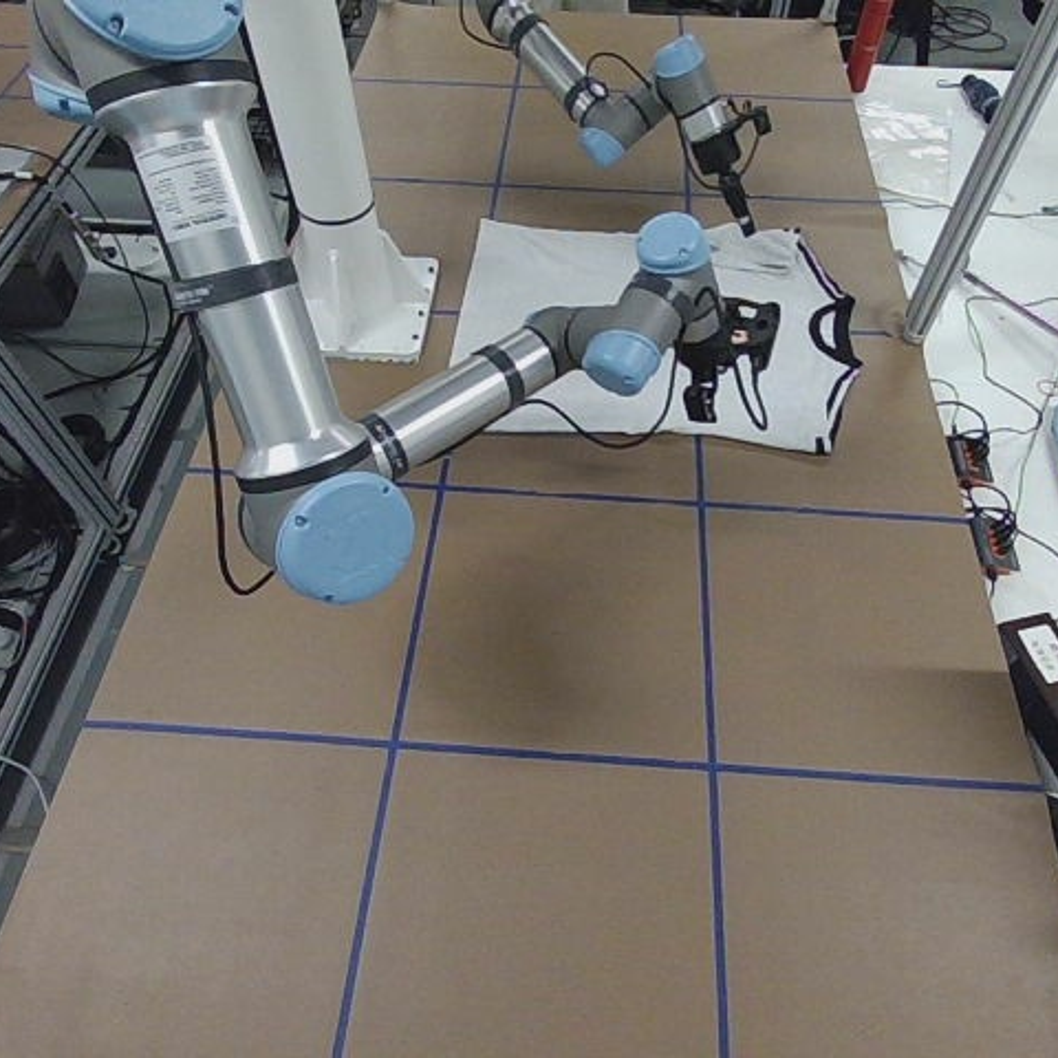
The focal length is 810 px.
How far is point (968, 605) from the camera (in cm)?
114.0
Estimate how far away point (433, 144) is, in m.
1.794
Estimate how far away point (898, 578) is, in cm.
116.3
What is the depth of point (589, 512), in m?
1.230
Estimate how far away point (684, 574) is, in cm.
116.7
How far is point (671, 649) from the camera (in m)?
1.100
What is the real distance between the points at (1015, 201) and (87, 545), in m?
2.381
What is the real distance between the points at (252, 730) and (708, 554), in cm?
66.5
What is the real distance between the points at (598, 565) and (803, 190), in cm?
103.7
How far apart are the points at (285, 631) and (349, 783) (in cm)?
23.6
